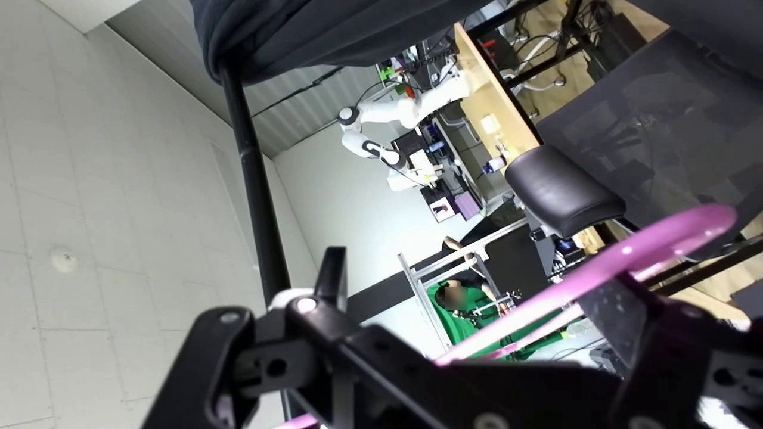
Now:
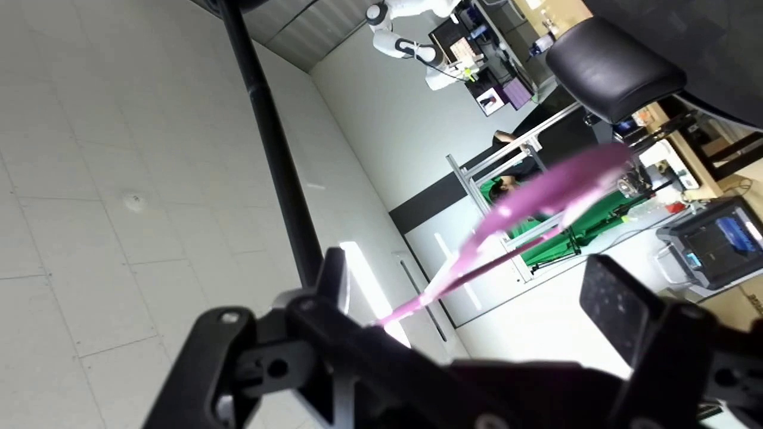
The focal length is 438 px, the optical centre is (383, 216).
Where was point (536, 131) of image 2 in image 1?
[484, 242]
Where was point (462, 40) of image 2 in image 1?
[421, 152]
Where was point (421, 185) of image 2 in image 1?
[369, 280]
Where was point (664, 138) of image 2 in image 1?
hidden
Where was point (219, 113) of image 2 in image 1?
[176, 183]
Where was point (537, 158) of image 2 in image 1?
[483, 267]
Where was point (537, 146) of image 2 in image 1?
[484, 256]
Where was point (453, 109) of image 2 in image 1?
[407, 212]
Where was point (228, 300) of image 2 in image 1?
[144, 383]
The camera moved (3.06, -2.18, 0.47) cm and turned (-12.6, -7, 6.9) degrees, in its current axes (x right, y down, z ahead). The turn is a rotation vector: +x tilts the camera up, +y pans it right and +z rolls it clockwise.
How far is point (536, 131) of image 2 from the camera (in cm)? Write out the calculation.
Same point in image 1: (484, 242)
Lens distortion: small
Without the rotation = (484, 242) rotated by (12.6, 7, -6.9) degrees = (541, 128)
Parallax in x = 541 - 536 = 5 px, too small to triangulate
Depth by eye ≈ 298.1 cm
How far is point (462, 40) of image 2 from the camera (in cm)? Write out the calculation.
Same point in image 1: (421, 152)
Lens distortion: small
Without the rotation = (421, 152) rotated by (12.6, 7, -6.9) degrees = (465, 39)
Parallax in x = 465 - 462 = 3 px, too small to triangulate
Depth by eye ≈ 426.2 cm
